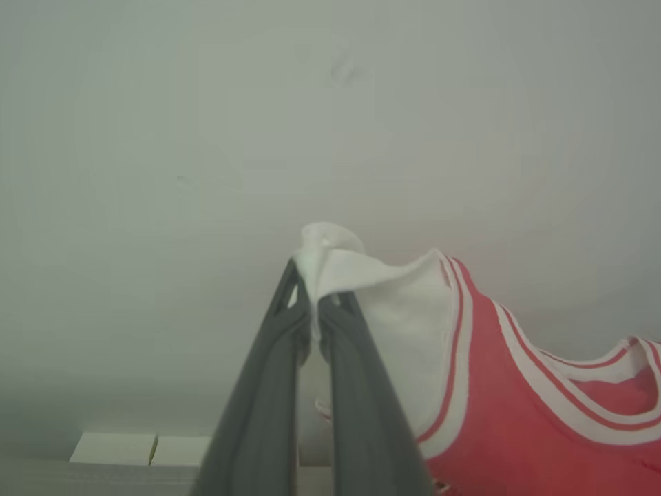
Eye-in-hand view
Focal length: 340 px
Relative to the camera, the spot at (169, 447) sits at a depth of 0.410m.
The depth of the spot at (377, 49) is 0.223m.
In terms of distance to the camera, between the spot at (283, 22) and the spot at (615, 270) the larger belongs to the spot at (615, 270).
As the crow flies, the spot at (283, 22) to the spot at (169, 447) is 0.471m.
